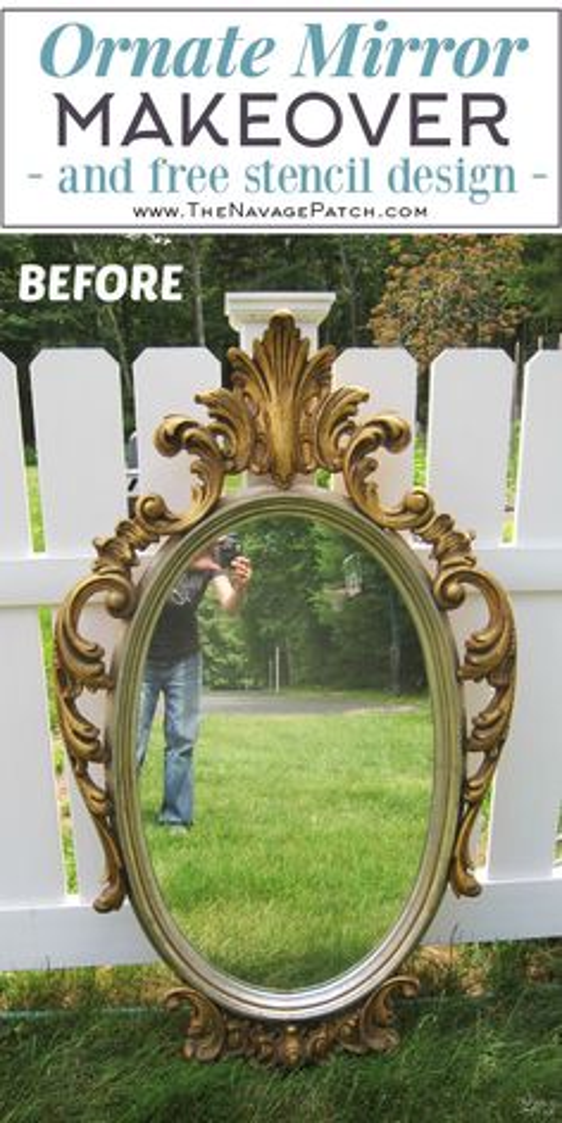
[request] Estimate depth: the fence picket located at (79, 505). Use m. Answer in a sentence.
[reply] I'd say 2.38 m.
[request] How far is it from the spot at (251, 881) over to the fence picket located at (79, 505)? Use m. Answer in a sentence.
[reply] That's roughly 0.60 m.
[request] How far off is the oval mirror frame located at (284, 455) from the ornate gold mirror located at (272, 757)? Use m. Answer in a sentence.
[reply] It comes to 0.45 m.
[request] What's the camera's distance to the ornate gold mirror located at (272, 757)? Use m. Tell me briefly.
[reply] Roughly 2.41 m.
[request] Quick one: depth of the mirror glass located at (284, 753)? Use m. Answer in a sentence.
[reply] I'd estimate 2.42 m.
[request] Say the depth of the spot at (251, 881). Use m. Tell me briefly.
[reply] Depth: 2.44 m.
[request] The mirror glass located at (284, 753) from the spot at (515, 786), distance? Use m. Answer in a sentence.
[reply] I get 0.38 m.
